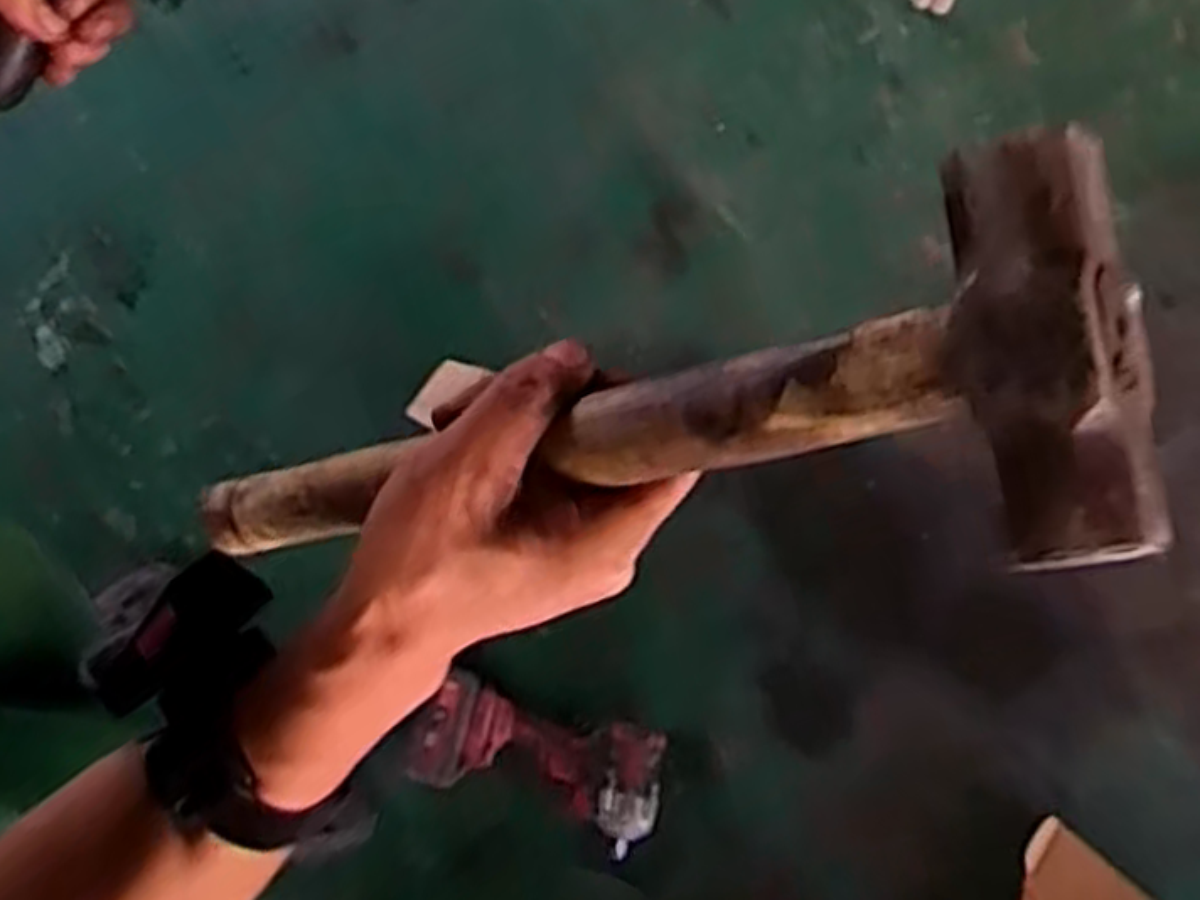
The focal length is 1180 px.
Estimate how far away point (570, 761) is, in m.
1.300
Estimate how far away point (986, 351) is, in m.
0.373
